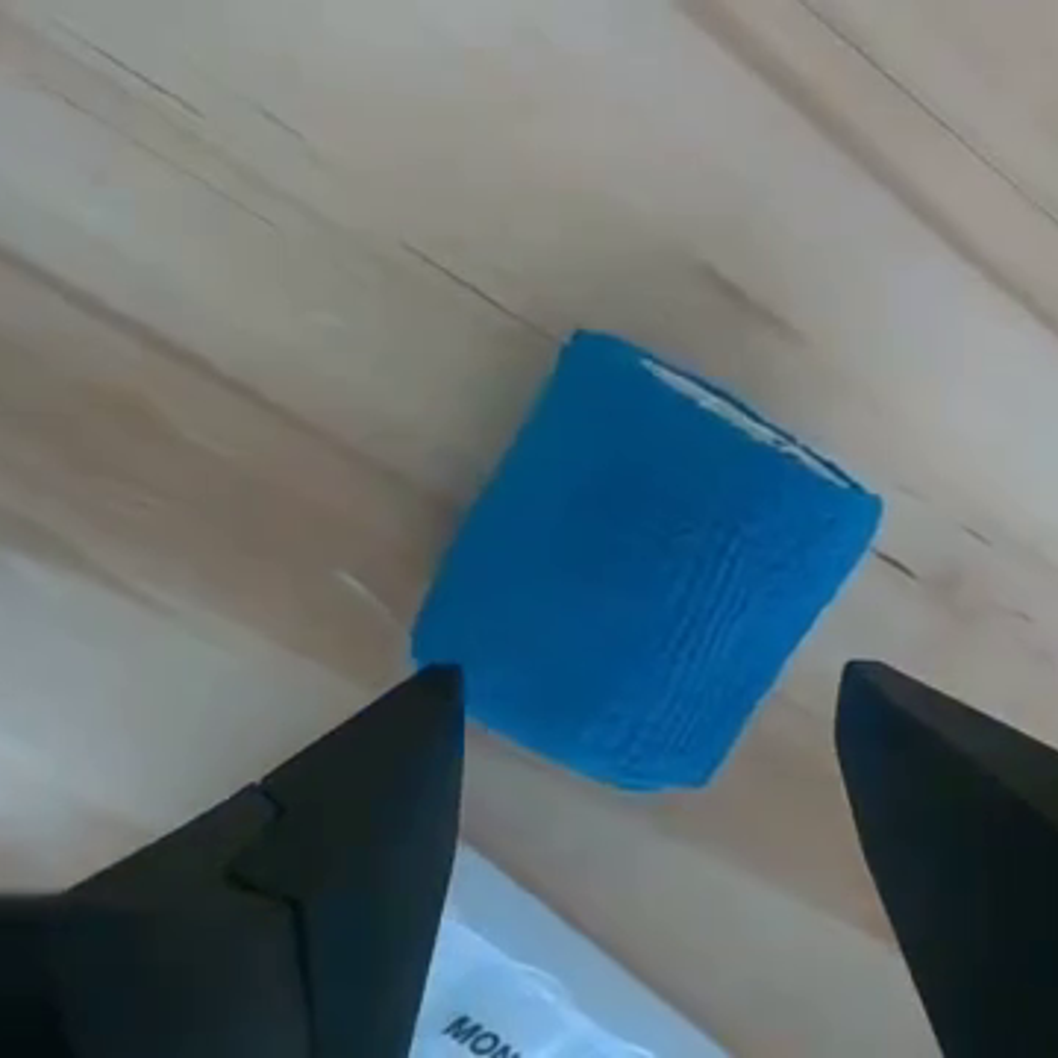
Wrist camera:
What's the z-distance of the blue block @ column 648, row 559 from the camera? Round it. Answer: 12 centimeters
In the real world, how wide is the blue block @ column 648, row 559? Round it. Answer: 5 centimeters
